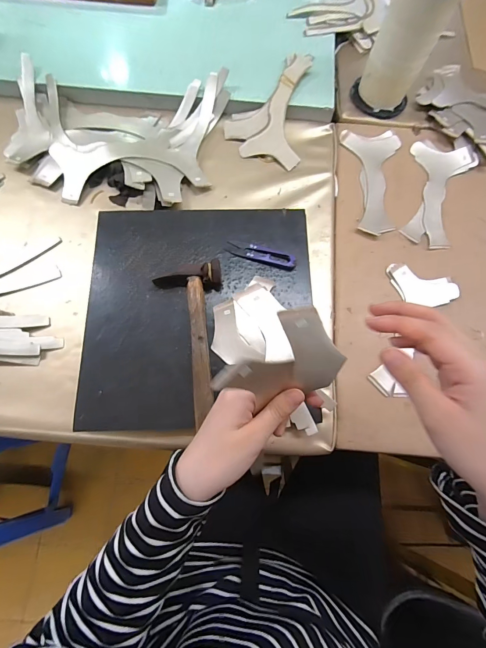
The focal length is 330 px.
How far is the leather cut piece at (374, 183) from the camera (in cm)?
52.6
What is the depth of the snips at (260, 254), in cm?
45.2
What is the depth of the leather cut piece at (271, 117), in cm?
52.8
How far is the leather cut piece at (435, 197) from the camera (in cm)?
51.8
